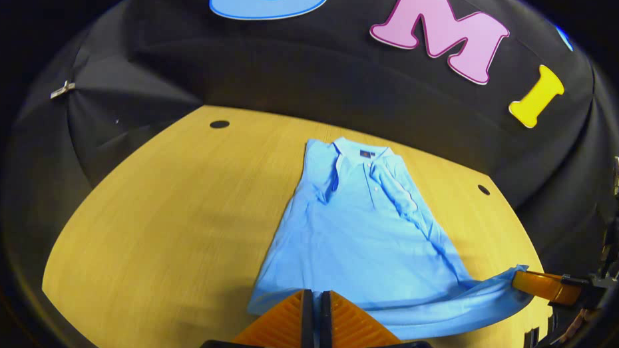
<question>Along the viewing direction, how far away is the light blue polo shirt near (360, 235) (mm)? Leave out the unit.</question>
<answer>299</answer>
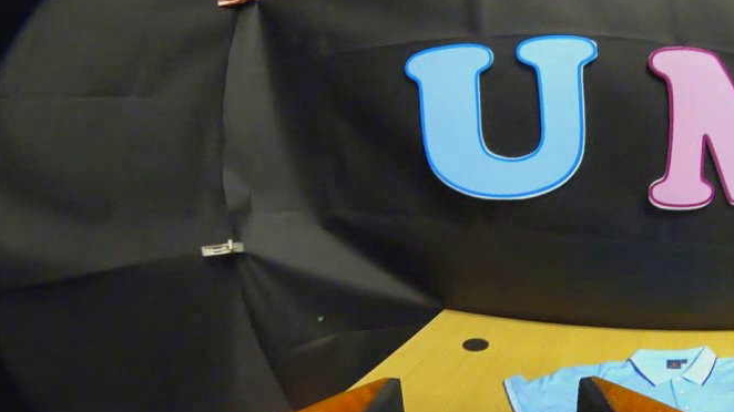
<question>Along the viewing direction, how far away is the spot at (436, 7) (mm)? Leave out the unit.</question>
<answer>555</answer>
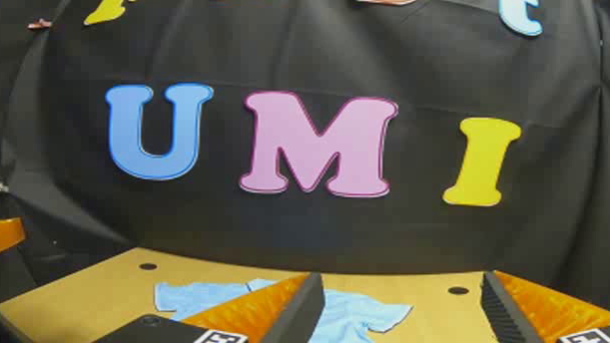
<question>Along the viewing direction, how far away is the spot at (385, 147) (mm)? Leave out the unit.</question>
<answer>712</answer>
